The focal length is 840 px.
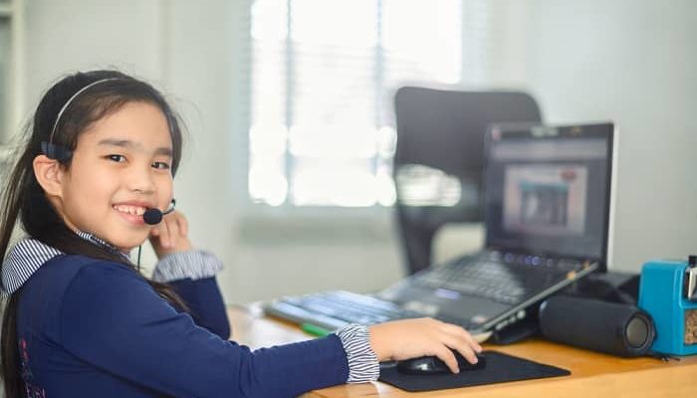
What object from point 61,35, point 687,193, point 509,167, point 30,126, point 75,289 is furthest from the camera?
point 61,35

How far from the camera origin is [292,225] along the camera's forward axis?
108 inches

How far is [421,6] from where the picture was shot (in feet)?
9.84

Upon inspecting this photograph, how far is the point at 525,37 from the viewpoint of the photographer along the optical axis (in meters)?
3.16

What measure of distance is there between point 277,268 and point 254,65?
2.16 ft

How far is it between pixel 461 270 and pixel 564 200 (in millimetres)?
216

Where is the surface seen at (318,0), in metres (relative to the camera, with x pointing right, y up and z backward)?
(-0.10, 0.66, -2.80)

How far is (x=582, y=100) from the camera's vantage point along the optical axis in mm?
2697

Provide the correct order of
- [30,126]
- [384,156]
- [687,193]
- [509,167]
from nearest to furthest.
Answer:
[30,126], [509,167], [687,193], [384,156]

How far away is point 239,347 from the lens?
934mm

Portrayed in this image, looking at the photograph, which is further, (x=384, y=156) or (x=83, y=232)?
(x=384, y=156)

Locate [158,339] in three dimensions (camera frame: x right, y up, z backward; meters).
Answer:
(-0.20, -0.15, -0.90)

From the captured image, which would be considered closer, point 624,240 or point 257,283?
point 624,240

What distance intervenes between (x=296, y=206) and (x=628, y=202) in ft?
3.46

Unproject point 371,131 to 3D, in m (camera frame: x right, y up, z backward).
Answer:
(0.08, 0.23, -2.89)

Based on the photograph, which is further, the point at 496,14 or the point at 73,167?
the point at 496,14

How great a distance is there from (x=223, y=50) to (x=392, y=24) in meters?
0.67

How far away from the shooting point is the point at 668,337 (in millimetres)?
1095

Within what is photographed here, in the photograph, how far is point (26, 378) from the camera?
106 centimetres

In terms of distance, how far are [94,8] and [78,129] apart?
4.79 ft

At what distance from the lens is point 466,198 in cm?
218

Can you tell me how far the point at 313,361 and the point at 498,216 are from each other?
715 millimetres

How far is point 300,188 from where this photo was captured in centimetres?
278
